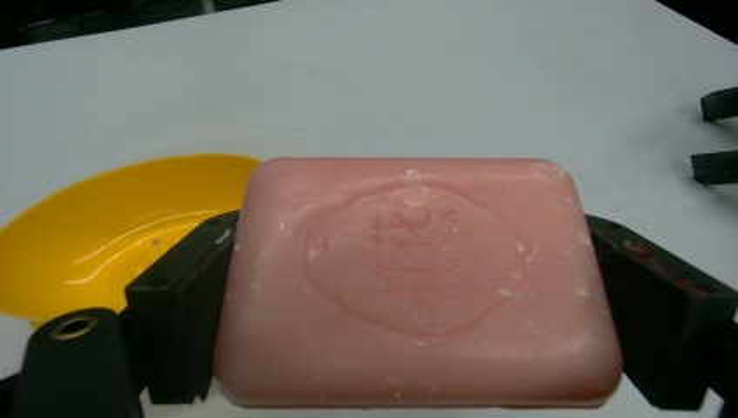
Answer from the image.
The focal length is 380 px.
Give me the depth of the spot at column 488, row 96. 31.4 cm
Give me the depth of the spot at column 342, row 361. 6.7 cm
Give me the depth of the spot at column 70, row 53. 30.9 cm
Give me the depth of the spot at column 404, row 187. 8.1 cm
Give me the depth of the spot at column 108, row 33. 32.8 cm
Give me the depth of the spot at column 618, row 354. 7.1 cm
